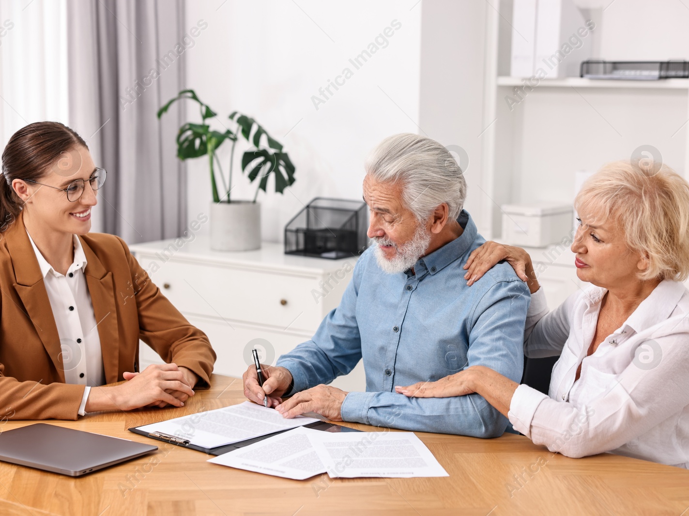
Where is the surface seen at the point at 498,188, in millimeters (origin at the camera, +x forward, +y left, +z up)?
(3784, -755, 341)

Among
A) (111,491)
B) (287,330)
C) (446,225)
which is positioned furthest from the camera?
(287,330)

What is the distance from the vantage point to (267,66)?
12.7ft

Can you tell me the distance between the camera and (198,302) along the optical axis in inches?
144

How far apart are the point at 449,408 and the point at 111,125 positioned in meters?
2.79

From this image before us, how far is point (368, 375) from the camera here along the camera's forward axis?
202cm

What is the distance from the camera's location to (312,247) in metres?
3.62

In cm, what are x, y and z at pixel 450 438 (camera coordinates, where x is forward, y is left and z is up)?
(162, -22, -38)

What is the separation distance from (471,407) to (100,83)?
2.86 m

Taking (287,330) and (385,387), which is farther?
(287,330)

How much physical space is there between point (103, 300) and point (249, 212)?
1.62 meters

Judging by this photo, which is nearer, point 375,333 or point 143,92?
point 375,333

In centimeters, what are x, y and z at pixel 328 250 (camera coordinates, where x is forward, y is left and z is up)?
(361, 7, 4)

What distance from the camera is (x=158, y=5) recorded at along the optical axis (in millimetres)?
3950

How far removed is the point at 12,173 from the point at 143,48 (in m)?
2.10

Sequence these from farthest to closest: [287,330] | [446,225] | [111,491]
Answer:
[287,330] → [446,225] → [111,491]

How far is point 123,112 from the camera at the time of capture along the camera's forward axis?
387 cm

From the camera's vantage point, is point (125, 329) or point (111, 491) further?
point (125, 329)

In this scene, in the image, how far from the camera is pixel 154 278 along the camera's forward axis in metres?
3.74

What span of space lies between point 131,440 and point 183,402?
11.0 inches

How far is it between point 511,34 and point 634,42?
57 cm

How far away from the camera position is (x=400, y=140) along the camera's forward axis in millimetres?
1843

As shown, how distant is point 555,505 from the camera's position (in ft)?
4.32
